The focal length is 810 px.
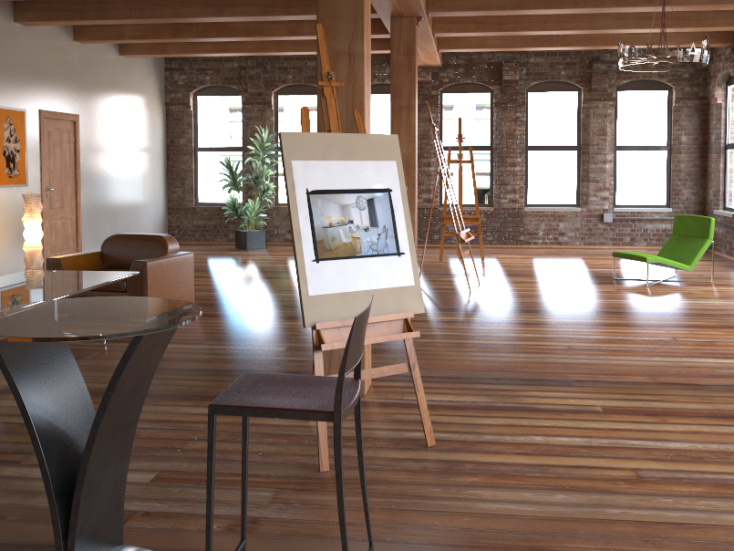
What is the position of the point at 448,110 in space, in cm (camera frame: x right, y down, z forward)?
(142, -287, 1390)

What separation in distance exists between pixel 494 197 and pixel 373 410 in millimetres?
9658

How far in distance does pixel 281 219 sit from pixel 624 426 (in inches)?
414

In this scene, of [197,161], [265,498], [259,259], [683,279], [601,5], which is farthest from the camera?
[197,161]

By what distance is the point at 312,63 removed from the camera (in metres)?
13.9

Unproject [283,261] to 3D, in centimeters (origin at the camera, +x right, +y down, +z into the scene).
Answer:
(-123, -21, 1191)

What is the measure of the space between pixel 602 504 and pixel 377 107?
11.4 metres

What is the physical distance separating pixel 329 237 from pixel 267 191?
32.6 ft

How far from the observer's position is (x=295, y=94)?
46.6 ft

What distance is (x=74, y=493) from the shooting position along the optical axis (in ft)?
8.32

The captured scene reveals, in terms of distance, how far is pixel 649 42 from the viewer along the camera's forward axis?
6.99 m

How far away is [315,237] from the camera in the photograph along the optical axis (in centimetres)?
390

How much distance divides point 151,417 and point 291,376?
2.20 metres

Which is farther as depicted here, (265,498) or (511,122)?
(511,122)

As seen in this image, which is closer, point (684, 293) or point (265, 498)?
point (265, 498)

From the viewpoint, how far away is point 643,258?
9341 mm

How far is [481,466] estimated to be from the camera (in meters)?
3.84

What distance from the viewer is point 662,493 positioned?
11.5 ft

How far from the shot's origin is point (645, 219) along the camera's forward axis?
1355 centimetres

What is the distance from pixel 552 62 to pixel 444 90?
1.87m

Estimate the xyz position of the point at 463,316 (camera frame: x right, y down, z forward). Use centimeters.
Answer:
(90, 37, 758)

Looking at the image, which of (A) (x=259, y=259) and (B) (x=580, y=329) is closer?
(B) (x=580, y=329)

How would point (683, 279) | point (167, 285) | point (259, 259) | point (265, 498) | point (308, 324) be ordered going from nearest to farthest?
point (265, 498) < point (308, 324) < point (167, 285) < point (683, 279) < point (259, 259)
